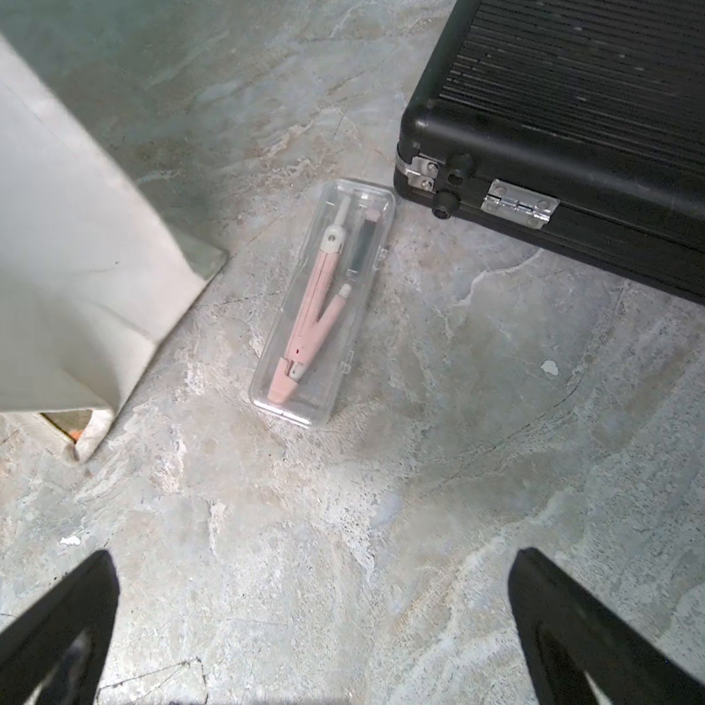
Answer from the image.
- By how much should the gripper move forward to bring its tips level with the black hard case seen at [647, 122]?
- Approx. 14.8 centimeters.
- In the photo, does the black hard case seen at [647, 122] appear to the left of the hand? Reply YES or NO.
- NO.
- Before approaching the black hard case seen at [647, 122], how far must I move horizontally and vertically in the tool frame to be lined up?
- Right 15.8 centimeters; up 9.4 centimeters.
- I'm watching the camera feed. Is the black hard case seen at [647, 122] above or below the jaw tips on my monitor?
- Above.
